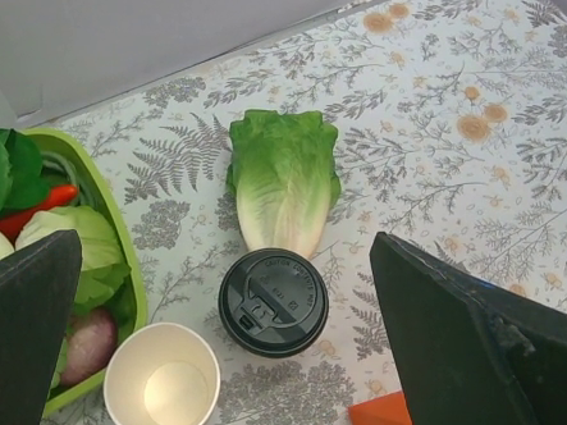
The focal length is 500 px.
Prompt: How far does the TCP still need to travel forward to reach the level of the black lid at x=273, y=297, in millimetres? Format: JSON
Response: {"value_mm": 106}

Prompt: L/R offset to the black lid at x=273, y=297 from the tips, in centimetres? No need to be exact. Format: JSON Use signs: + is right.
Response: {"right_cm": 3}

